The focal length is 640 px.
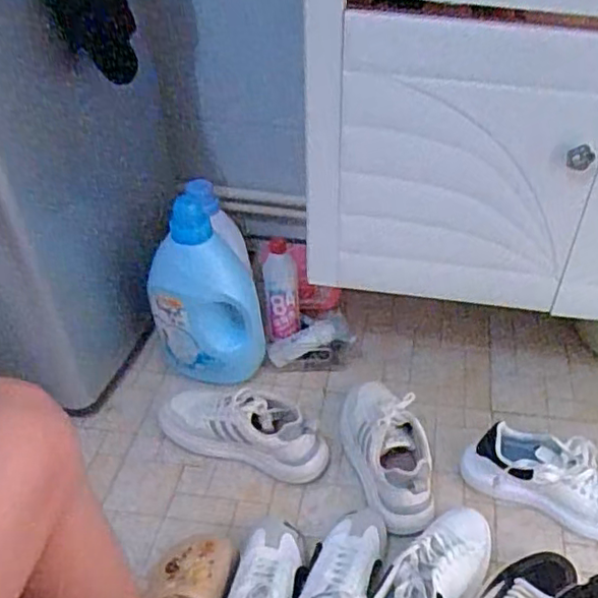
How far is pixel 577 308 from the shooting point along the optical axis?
995mm

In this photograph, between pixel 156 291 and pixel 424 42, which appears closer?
pixel 424 42

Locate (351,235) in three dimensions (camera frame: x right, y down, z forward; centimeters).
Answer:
(8.3, -9.6, 101.4)

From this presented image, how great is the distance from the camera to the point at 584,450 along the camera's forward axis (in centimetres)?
91.9

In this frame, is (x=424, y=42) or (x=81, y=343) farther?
(x=81, y=343)

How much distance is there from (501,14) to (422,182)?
0.805ft

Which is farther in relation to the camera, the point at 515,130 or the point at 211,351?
the point at 211,351

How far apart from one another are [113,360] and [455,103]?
29.44 inches

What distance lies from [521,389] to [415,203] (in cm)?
42.9

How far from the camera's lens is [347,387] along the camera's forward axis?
1179mm

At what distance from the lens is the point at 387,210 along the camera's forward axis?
3.228ft

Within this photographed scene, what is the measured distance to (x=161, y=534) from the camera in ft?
3.078

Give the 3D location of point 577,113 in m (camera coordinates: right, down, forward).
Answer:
(0.353, -0.233, 0.818)

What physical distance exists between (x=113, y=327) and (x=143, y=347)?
6.2cm

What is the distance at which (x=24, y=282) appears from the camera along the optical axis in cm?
111.7

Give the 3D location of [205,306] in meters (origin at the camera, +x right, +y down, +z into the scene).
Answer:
(-0.153, 0.016, 1.091)

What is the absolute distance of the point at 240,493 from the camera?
100.3 cm

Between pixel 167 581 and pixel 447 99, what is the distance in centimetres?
71.2

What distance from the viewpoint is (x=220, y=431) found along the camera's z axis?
39.84 inches

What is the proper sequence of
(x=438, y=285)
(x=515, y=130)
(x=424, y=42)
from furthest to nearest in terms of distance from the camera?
(x=438, y=285)
(x=515, y=130)
(x=424, y=42)

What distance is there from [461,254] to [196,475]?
0.550m

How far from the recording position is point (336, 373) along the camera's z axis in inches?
47.01

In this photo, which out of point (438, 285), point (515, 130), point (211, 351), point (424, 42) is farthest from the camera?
point (211, 351)
